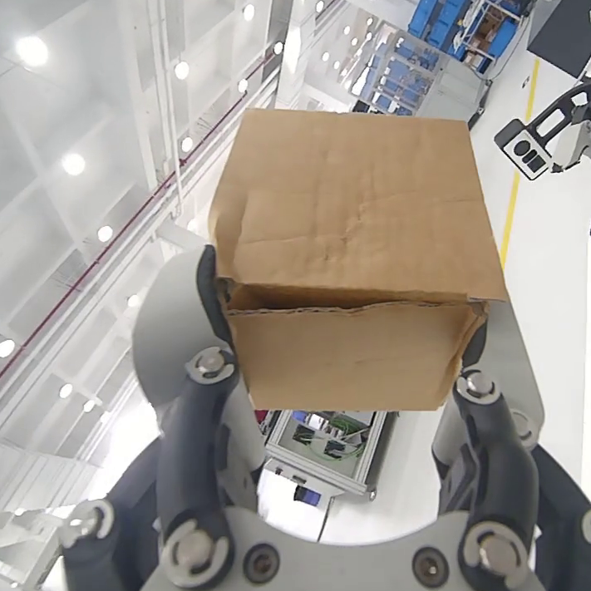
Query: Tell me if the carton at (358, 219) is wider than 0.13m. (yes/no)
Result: No
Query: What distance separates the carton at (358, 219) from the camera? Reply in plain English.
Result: The carton at (358, 219) has a depth from the camera of 0.108m.
